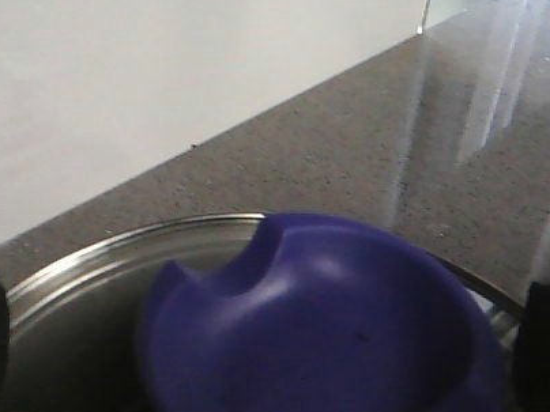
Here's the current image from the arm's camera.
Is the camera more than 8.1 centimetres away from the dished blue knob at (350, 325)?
Yes.

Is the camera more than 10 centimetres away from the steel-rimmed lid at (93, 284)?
Yes.

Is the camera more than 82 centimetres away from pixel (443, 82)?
No.

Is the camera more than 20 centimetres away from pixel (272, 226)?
No.

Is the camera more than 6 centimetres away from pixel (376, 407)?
Yes.

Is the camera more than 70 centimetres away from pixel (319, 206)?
No.

